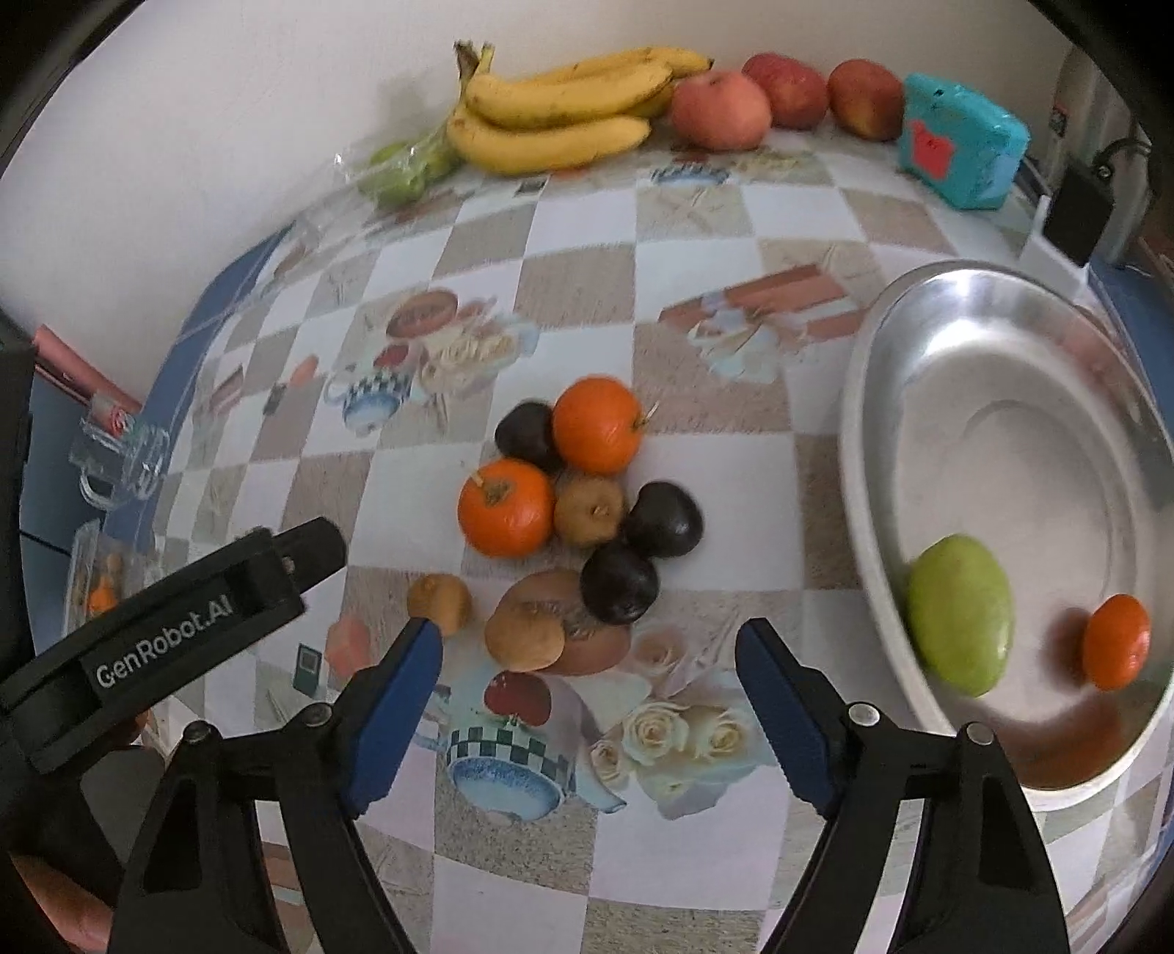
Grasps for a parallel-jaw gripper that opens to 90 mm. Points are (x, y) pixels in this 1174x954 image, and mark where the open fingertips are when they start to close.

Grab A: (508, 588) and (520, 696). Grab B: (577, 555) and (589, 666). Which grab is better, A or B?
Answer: A

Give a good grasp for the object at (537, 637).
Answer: [[525, 583], [536, 696]]

